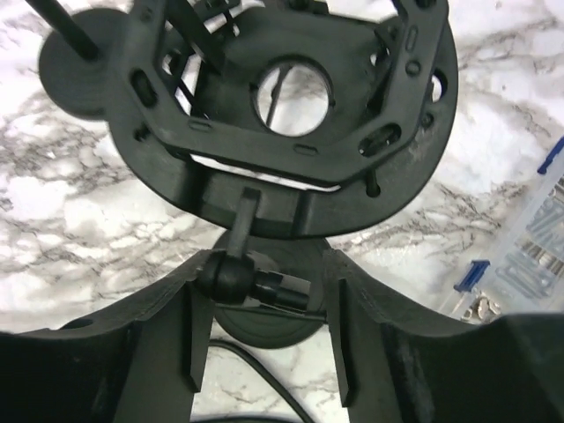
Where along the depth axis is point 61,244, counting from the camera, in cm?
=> 30 cm
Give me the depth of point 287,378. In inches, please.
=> 11 in
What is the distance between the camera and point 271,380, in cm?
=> 27 cm
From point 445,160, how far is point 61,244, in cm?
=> 34 cm
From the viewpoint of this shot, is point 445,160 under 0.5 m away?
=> yes
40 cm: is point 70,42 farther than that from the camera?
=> no
